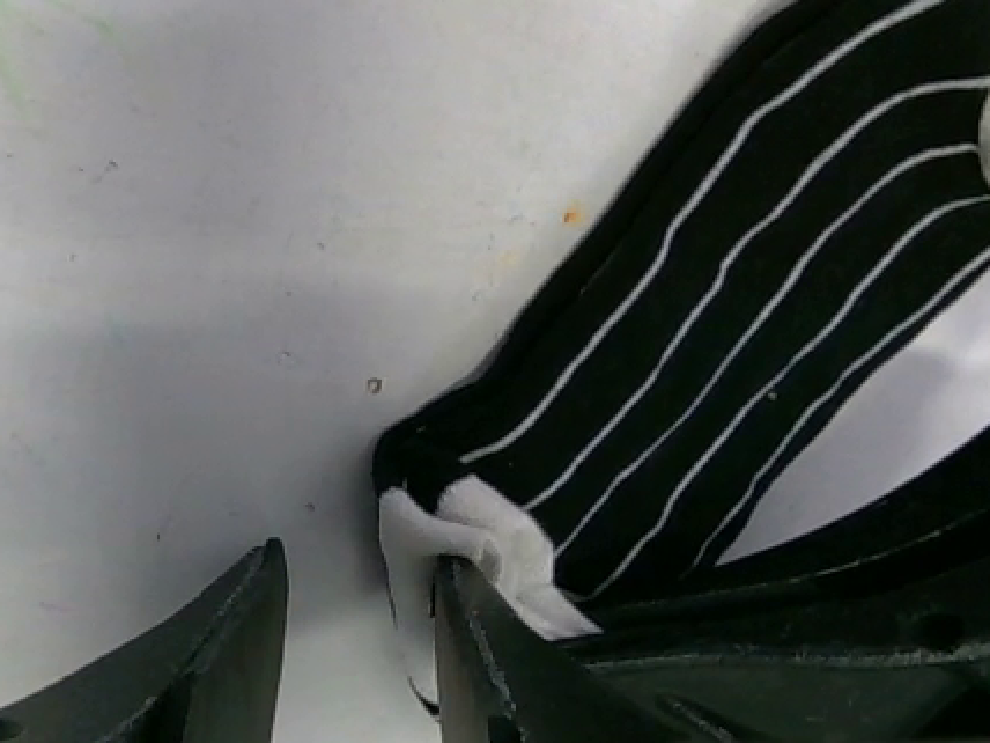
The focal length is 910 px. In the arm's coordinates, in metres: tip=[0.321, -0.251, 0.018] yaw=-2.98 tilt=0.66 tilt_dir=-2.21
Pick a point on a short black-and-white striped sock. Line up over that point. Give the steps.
Short black-and-white striped sock: at (896, 123)
Where the gripper would land: (336, 545)
Error right in the picture ≈ 0.102 m
Error up in the picture ≈ 0.066 m
Picture right, in the arm's axes = (cos(yaw), sin(yaw)) = (cos(-2.98), sin(-2.98)) = (-0.987, -0.161)
Picture up, in the arm's axes = (-sin(yaw), cos(yaw)) = (0.161, -0.987)
Move = error right × picture right + error up × picture up = 0.102 × (-0.987, -0.161) + 0.066 × (0.161, -0.987) = (-0.090, -0.082) m
New position = tip + move = (0.321, -0.251) + (-0.090, -0.082) = (0.231, -0.333) m
Distance to move = √((-0.090)² + (-0.082)²) = 0.122 m
Already lined up (within 0.02 m)? 0.122 ≥ 0.02, so no
